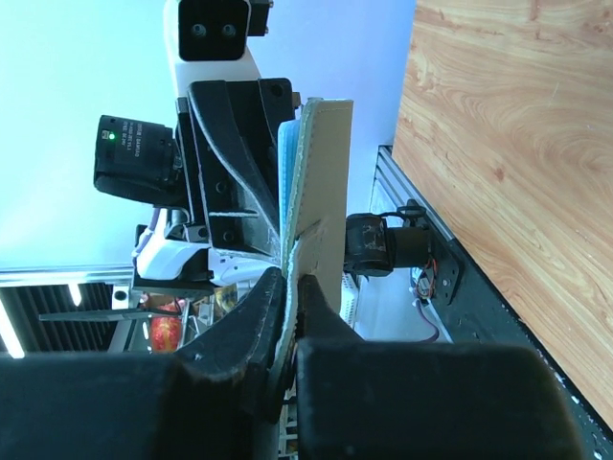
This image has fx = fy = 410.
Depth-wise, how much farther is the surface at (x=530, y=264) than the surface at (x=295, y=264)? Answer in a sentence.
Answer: Measured from the camera, the surface at (x=530, y=264) sits behind the surface at (x=295, y=264) by 288 millimetres.
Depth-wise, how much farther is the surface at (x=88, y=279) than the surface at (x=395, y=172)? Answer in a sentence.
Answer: Measured from the camera, the surface at (x=88, y=279) sits behind the surface at (x=395, y=172) by 145 millimetres.
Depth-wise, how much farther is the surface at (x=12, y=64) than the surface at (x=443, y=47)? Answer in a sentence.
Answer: Measured from the camera, the surface at (x=12, y=64) sits behind the surface at (x=443, y=47) by 106 millimetres.
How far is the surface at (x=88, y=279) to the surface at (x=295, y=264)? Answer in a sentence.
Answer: The actual distance between the surface at (x=88, y=279) and the surface at (x=295, y=264) is close to 950 millimetres.
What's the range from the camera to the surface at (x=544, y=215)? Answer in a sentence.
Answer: From the lens, the surface at (x=544, y=215) is about 387 millimetres away.
